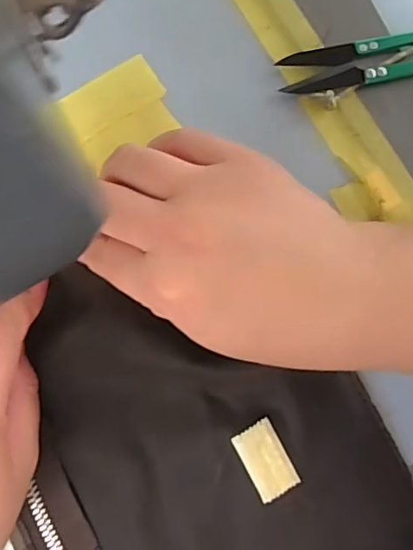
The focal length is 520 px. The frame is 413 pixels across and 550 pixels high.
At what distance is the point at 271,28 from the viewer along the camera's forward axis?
0.24 meters

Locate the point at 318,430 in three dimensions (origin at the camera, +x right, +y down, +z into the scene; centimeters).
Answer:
(4.8, 6.6, 23.8)

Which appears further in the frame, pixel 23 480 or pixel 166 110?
pixel 166 110

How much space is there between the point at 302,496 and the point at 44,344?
0.424 ft

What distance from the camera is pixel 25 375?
0.22 metres

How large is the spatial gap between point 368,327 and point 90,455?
0.13 m

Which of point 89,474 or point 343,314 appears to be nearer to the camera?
point 343,314

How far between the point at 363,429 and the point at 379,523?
3.7cm

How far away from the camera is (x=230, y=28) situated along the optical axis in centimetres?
24.7

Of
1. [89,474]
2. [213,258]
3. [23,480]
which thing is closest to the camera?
[213,258]

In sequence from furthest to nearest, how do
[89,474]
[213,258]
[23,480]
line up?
[89,474], [23,480], [213,258]

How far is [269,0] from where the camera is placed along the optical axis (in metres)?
0.24

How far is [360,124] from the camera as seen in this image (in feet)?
0.81

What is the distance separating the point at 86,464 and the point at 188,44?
0.20 meters

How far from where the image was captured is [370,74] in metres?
0.24

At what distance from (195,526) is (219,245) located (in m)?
0.13

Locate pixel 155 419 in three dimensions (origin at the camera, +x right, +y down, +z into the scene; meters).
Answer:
(-0.023, 0.063, 0.237)

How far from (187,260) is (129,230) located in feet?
0.08

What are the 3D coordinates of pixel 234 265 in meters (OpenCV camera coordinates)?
(0.009, -0.004, 0.181)

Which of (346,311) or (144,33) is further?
(144,33)

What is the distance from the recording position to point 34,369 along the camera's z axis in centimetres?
23.0

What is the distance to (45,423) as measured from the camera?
23.1 cm

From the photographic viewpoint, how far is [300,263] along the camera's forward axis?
0.19m
